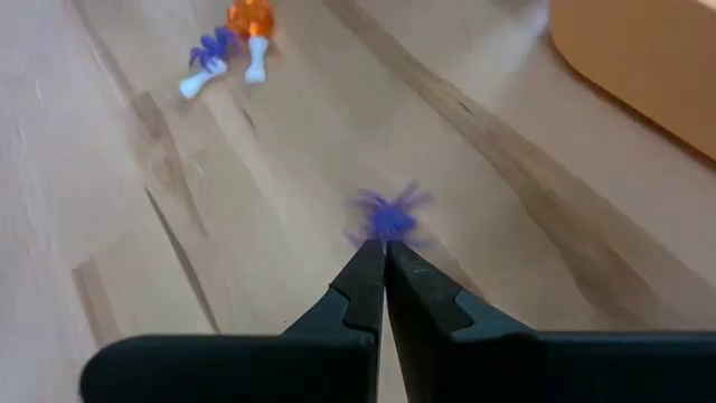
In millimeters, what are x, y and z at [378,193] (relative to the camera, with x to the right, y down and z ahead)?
(10, -2, 143)

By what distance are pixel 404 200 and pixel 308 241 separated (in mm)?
40

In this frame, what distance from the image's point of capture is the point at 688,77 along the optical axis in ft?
0.344

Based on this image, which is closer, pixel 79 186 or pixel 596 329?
pixel 596 329

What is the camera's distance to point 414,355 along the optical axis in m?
0.077

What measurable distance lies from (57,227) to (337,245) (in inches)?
5.12

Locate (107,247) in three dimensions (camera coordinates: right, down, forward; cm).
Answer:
(-10.6, 2.1, 15.5)

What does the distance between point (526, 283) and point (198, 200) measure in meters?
0.132

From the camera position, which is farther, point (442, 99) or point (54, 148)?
point (54, 148)

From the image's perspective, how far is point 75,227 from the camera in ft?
0.530

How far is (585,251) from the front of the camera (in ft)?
0.405

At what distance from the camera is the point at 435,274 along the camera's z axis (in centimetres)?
8.2

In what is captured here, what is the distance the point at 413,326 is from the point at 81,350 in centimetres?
14.0

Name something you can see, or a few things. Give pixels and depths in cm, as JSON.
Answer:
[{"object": "purple spider", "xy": [387, 215], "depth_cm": 13.9}]

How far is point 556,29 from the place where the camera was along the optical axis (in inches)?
5.35

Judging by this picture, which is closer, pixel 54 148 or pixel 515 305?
pixel 515 305

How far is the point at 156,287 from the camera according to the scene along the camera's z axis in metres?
0.145

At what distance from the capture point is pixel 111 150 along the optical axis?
6.81 inches
